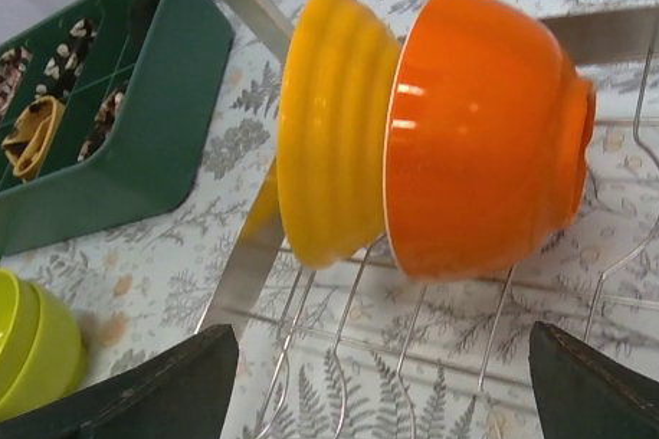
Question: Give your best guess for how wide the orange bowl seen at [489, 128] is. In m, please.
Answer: ~0.069 m

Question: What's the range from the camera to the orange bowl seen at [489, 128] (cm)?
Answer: ~18.7 cm

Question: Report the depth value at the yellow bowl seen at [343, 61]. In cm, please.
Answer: ~21.2 cm

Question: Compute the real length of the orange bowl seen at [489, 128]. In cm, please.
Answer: ~9.6 cm

